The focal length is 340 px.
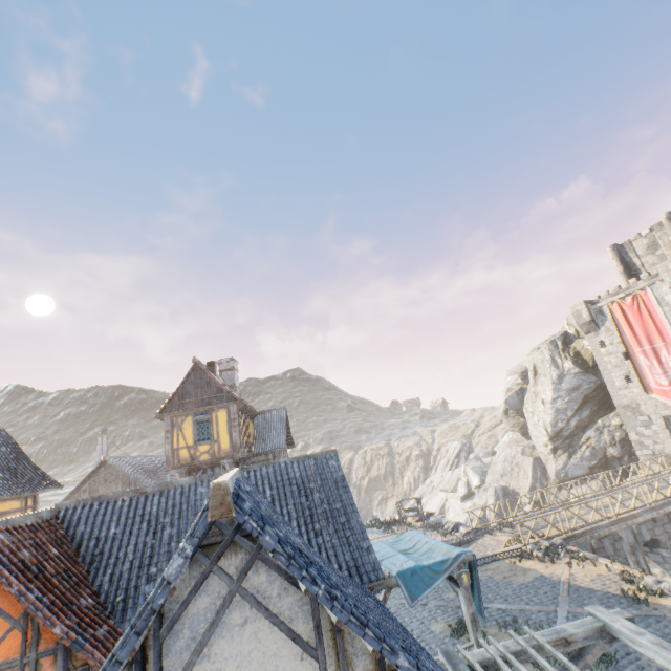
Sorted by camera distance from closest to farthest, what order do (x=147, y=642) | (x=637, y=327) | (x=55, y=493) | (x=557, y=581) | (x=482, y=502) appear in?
(x=147, y=642), (x=557, y=581), (x=637, y=327), (x=482, y=502), (x=55, y=493)

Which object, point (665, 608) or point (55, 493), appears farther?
point (55, 493)

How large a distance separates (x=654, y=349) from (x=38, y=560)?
36351mm

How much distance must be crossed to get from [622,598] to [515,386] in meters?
35.2

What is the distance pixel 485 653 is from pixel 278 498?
5763 mm

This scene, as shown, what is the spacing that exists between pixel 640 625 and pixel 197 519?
46.2ft

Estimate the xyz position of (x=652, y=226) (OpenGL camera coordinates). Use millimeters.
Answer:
(28153, 9632, -29781)

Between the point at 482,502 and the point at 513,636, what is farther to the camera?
the point at 482,502

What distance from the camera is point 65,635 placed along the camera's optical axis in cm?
582

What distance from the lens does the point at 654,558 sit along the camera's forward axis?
18.9m

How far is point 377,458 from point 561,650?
71.9 m

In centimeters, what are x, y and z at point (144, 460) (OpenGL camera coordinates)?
(-1797, -1177, -3152)

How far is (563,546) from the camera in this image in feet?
51.2

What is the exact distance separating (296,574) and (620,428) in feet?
125

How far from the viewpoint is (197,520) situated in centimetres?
310

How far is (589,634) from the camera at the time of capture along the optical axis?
5.53 metres

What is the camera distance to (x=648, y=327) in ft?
86.1

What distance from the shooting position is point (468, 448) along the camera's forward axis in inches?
2083

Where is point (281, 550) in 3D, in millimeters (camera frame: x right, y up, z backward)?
(-511, -2038, -3174)

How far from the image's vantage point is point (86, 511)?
29.0 feet

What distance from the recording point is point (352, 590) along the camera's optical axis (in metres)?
5.70

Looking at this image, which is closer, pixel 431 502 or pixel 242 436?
pixel 242 436

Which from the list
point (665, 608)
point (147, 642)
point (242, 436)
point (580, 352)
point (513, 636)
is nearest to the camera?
point (147, 642)
